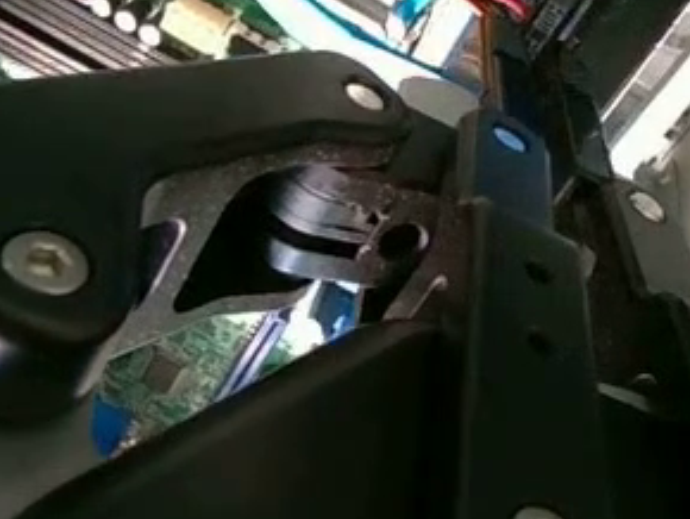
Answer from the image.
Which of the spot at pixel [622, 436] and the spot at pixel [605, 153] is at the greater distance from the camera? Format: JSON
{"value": "spot at pixel [605, 153]"}
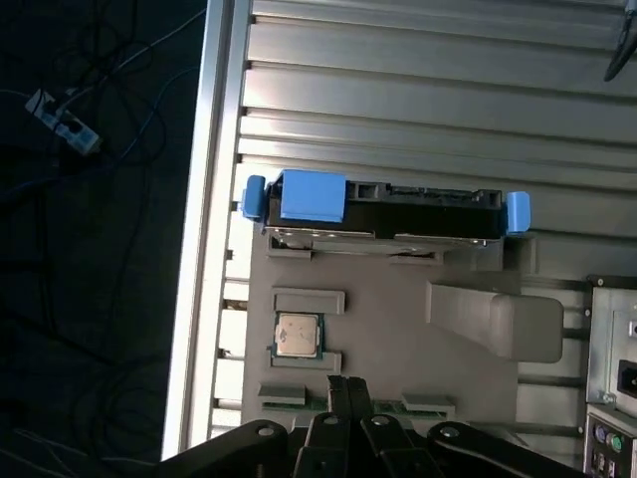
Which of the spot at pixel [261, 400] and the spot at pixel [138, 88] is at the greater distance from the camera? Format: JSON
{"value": "spot at pixel [138, 88]"}
